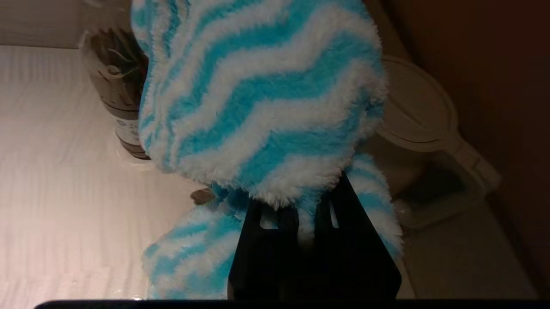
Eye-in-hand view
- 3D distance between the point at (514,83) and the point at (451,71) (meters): 0.068
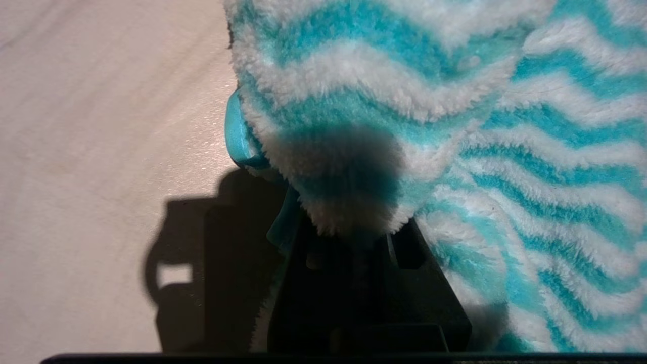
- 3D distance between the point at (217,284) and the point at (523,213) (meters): 0.118
